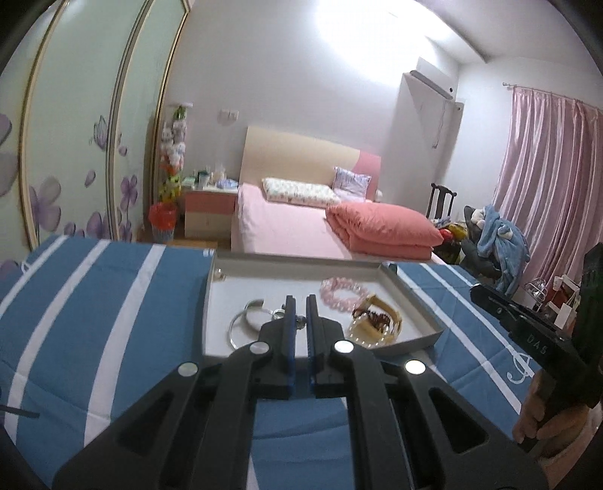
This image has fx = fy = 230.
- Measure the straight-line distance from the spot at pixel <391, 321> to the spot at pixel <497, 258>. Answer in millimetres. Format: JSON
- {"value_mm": 1859}
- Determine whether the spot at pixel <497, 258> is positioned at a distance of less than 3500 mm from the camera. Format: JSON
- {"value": true}
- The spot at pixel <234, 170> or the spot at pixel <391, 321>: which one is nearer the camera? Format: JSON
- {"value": "spot at pixel <391, 321>"}
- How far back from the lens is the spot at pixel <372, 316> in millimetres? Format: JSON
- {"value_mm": 305}
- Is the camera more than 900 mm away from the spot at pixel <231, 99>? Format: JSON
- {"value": true}
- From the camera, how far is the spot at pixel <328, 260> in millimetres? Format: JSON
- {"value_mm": 418}
